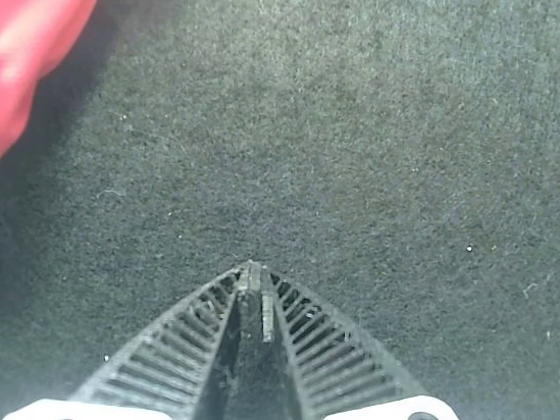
sensor-to-pixel x=291, y=174 distance: 15.1 cm
pixel x=111, y=127 camera range: 15.3 cm
pixel x=486, y=388 depth (from camera): 14.3 cm
camera range to pixel x=11, y=280: 14.8 cm
pixel x=519, y=387 distance from lens: 14.3 cm
pixel x=193, y=60 observed depth: 15.5 cm
pixel x=524, y=259 range from camera: 14.7 cm
